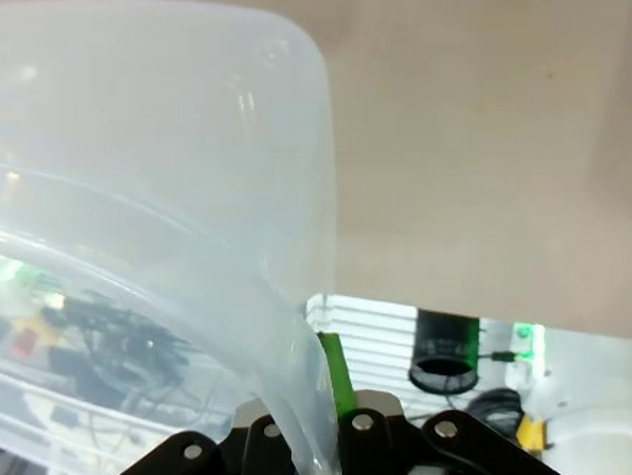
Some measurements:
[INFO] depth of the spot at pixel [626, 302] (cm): 35.6
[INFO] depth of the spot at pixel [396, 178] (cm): 32.5
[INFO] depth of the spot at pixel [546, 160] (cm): 29.1
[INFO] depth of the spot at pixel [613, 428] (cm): 42.6
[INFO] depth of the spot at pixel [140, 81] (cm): 27.2
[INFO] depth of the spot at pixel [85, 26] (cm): 26.9
